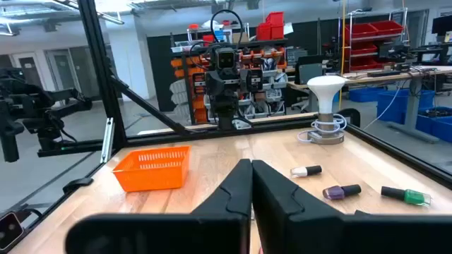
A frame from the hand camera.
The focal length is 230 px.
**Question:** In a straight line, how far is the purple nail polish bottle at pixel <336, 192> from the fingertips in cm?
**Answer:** 33.4

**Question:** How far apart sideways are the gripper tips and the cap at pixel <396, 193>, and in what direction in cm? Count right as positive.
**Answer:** 26.1

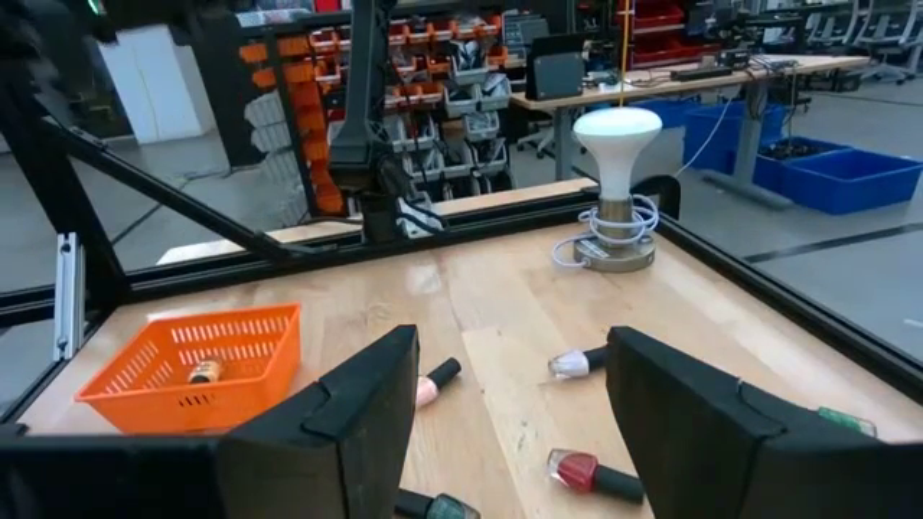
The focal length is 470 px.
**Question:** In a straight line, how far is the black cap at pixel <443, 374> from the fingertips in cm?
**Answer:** 30.2

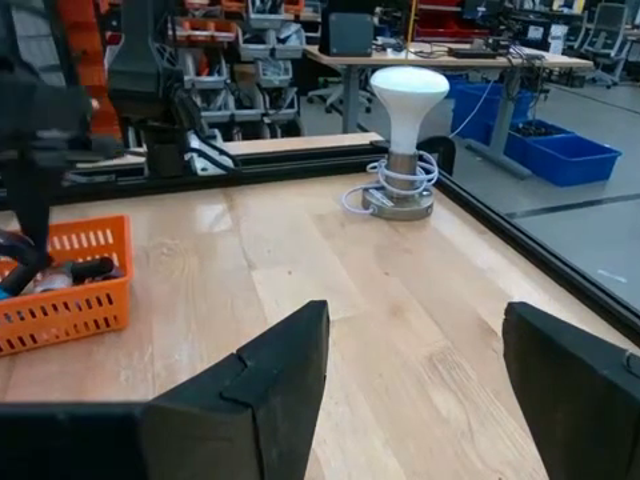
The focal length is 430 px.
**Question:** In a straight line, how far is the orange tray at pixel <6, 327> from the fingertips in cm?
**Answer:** 34.0

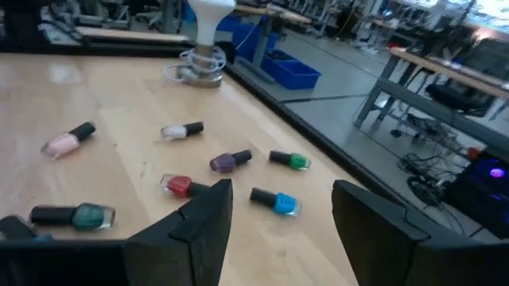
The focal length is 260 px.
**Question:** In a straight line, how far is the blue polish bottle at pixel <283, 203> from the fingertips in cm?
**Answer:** 19.8

